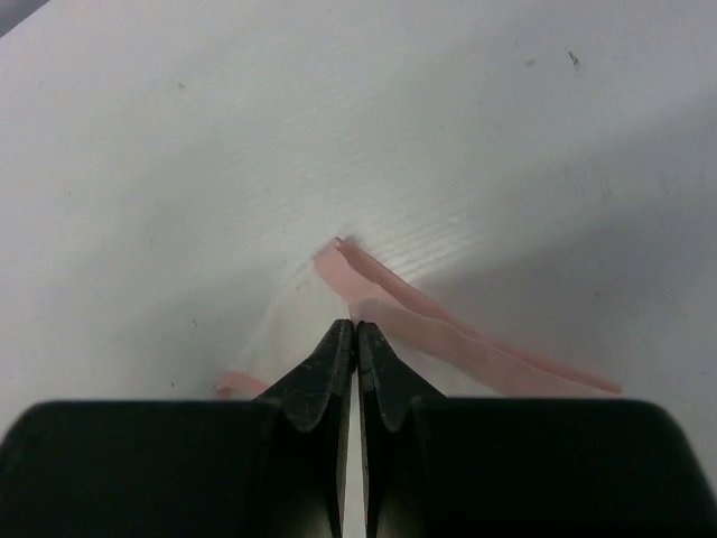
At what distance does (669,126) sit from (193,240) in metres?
0.23

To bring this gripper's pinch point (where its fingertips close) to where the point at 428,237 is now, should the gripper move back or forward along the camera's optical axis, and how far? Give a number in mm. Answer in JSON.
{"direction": "forward", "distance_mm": 56}

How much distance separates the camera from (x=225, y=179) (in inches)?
9.24

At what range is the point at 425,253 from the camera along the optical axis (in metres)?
0.21

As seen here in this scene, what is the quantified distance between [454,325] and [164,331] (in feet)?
0.53

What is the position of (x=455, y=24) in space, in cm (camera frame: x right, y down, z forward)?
(4.5, -11.0, 19.7)

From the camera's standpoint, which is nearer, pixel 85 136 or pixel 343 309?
pixel 343 309

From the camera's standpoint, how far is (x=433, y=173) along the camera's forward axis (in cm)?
20.3

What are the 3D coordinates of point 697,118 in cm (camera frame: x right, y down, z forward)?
(13.5, -5.9, 17.2)

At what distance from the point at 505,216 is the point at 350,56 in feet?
0.35

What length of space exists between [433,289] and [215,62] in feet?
0.54

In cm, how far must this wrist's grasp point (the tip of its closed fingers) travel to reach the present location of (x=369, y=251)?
7.0

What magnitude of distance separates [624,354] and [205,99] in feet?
0.78

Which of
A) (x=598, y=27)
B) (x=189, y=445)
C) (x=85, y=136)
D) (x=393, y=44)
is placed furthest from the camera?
(x=85, y=136)

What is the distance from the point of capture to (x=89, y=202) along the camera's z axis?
10.33 inches

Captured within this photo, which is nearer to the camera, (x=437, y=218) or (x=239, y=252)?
(x=437, y=218)

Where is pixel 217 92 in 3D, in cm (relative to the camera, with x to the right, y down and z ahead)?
(-7.4, -9.3, 23.4)

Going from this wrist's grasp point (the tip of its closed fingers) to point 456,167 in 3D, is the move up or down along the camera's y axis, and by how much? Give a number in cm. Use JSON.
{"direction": "up", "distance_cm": 6.4}

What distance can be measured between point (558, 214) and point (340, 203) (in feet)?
0.33

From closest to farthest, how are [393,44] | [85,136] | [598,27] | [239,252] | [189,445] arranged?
[189,445] → [598,27] → [393,44] → [239,252] → [85,136]

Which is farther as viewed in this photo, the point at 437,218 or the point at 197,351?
the point at 197,351

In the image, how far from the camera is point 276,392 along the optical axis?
85 millimetres

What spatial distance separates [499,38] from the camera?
192 mm

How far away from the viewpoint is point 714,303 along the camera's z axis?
0.17 m

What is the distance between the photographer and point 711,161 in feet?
0.56

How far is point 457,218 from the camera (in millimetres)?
201

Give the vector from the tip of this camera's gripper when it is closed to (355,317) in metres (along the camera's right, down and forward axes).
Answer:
(0.003, 0.006, 0.067)
